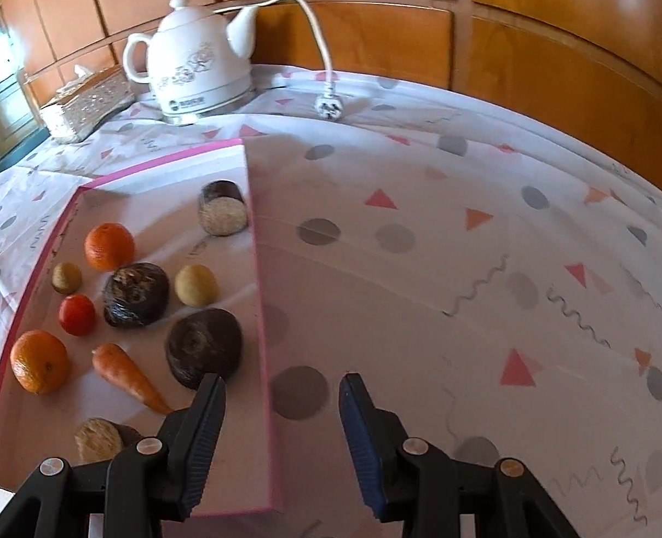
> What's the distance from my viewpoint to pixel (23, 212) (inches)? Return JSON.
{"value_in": 12.5}
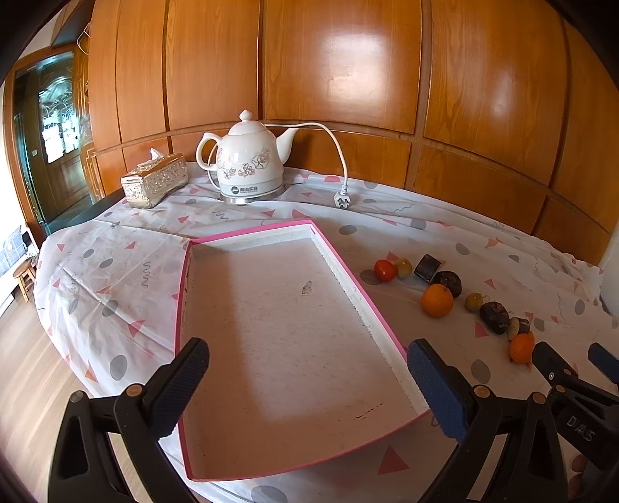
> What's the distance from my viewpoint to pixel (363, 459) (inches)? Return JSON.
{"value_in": 5.3}
